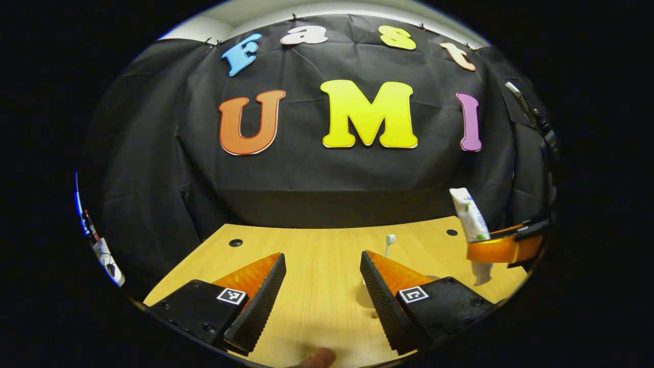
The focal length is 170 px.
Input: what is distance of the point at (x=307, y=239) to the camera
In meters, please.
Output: 0.563 metres
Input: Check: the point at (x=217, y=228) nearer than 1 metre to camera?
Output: yep
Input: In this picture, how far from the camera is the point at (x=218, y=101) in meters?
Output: 0.506 metres
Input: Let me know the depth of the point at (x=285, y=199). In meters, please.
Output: 0.595 metres
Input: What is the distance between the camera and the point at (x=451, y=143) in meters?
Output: 0.516 metres
